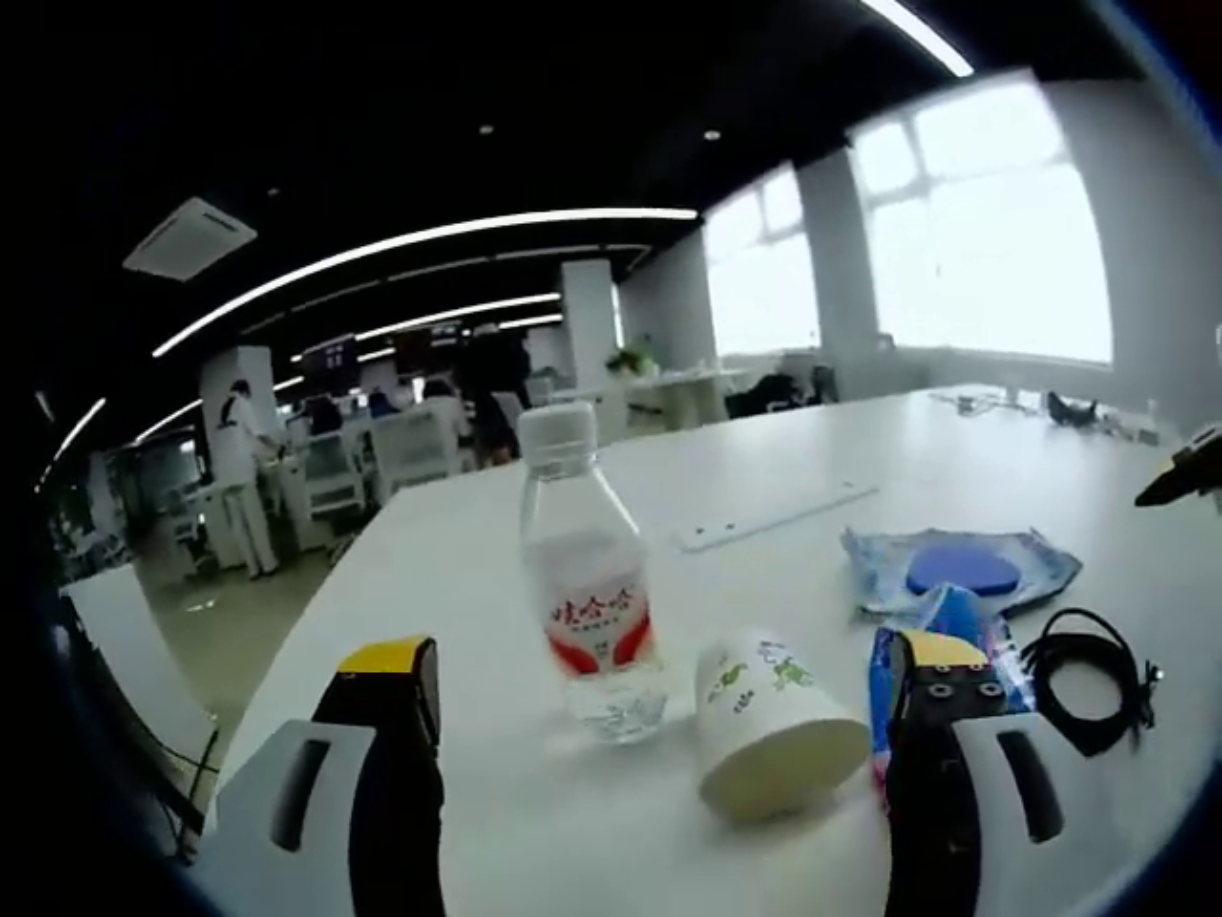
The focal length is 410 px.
the bottle at (583, 549) - width: 46 mm
